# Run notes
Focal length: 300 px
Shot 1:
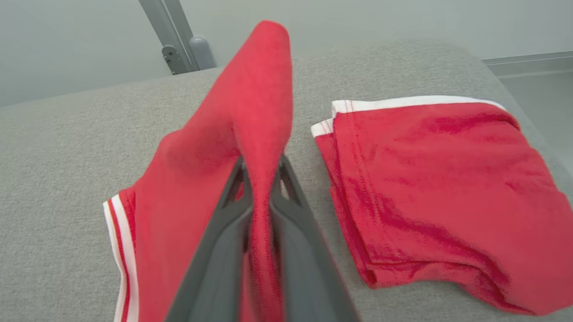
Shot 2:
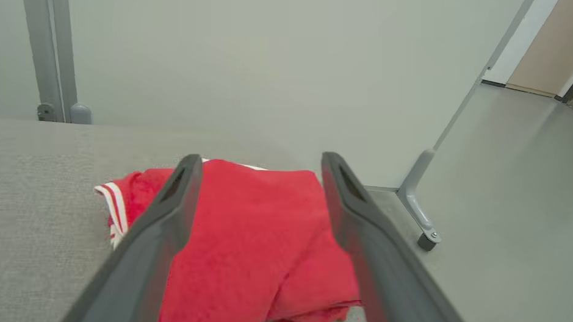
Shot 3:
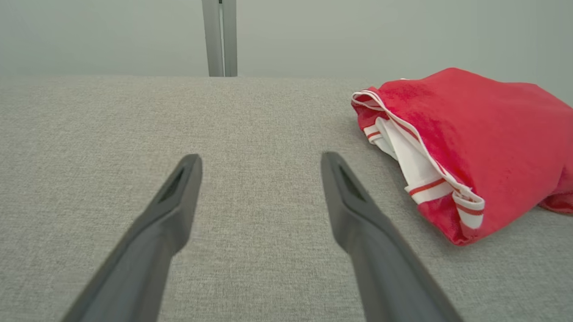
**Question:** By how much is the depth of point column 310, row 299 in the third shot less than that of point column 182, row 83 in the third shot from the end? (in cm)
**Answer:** 17.6 centimetres

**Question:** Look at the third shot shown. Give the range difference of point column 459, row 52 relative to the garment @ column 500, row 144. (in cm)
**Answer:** about 48.9 centimetres

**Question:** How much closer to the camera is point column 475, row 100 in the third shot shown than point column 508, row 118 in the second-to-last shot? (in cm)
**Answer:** 227.6 centimetres

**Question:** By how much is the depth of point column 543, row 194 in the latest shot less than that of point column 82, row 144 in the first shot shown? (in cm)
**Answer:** 6.7 centimetres

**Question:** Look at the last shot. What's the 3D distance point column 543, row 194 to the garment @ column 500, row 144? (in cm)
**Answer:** about 4.7 centimetres

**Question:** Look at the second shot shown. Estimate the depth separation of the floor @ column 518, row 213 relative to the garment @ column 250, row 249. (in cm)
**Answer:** about 122.6 centimetres

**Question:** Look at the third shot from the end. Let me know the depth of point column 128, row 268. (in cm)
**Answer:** about 22.6 centimetres

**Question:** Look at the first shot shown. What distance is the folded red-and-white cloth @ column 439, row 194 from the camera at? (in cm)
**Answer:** about 22.2 centimetres

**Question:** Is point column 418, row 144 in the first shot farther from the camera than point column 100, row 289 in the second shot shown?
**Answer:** yes

